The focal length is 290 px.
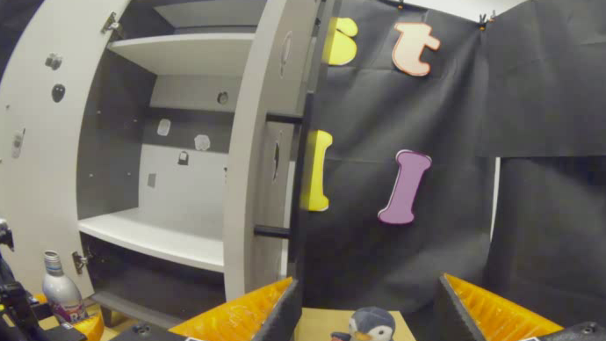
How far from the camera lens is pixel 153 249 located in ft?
1.355

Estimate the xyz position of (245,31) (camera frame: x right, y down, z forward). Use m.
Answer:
(-0.195, -0.463, 0.733)

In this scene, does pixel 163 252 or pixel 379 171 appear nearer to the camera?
pixel 163 252

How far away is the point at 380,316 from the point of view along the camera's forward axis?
48.0cm

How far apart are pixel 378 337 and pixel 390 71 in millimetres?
964

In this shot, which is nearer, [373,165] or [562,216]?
[562,216]

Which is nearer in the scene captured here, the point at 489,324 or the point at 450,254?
the point at 489,324

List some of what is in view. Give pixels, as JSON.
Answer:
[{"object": "bottle", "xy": [60, 287]}, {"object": "dark bar handle", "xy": [301, 177]}]

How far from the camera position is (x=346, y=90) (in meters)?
0.968

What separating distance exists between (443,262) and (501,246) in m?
0.242

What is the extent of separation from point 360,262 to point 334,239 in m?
0.139

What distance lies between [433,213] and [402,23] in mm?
880

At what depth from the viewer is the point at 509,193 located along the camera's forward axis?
2.341 feet

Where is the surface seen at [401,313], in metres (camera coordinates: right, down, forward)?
(0.355, 0.644, 0.919)

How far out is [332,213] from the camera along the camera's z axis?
95.7cm

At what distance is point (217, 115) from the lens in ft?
2.229

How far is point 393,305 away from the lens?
3.040ft

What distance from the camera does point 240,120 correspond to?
0.566 ft
